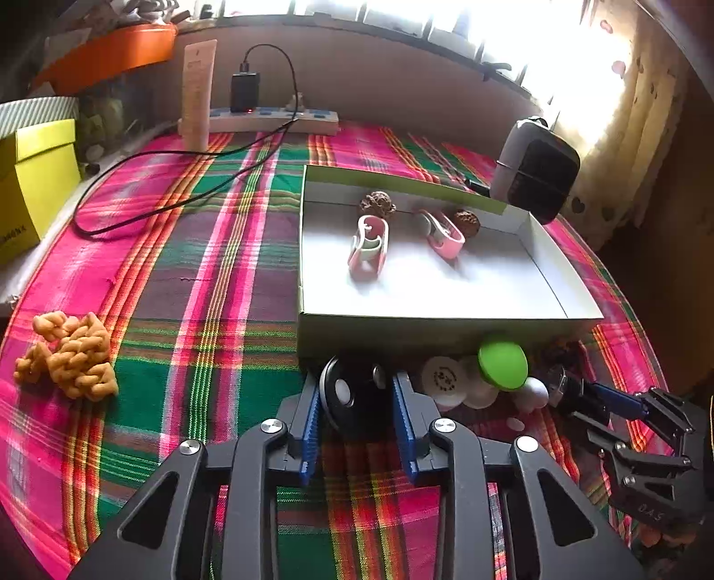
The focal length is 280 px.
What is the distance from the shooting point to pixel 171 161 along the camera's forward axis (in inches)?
9.32

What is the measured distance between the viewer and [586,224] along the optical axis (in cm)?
60.7

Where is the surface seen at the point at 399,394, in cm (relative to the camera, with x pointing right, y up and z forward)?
(1.6, -3.4, 9.8)

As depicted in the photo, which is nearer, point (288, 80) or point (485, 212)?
point (485, 212)

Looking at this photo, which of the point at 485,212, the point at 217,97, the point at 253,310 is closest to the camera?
the point at 253,310

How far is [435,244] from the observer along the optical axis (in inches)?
8.28

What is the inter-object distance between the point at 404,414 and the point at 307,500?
0.06 meters

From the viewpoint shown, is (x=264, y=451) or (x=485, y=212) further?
(x=485, y=212)

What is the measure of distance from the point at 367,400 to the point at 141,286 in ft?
0.50

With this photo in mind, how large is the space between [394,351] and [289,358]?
52 millimetres

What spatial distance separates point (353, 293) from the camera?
0.16m

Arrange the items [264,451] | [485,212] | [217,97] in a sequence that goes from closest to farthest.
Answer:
[264,451] < [485,212] < [217,97]

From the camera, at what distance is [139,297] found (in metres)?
0.13

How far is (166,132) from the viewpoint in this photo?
0.31m

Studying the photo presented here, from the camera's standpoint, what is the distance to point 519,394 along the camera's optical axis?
0.418 feet

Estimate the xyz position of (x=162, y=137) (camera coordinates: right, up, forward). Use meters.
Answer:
(-0.310, 0.265, 0.296)

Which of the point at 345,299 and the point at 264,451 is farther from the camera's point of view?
the point at 345,299

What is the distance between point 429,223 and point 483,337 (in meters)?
0.11

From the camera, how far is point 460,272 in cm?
20.2

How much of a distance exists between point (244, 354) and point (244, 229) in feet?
0.33

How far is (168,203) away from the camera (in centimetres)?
18.7

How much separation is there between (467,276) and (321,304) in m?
0.12

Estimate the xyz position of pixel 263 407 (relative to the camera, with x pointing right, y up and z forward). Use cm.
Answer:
(-4.2, -4.7, 11.3)
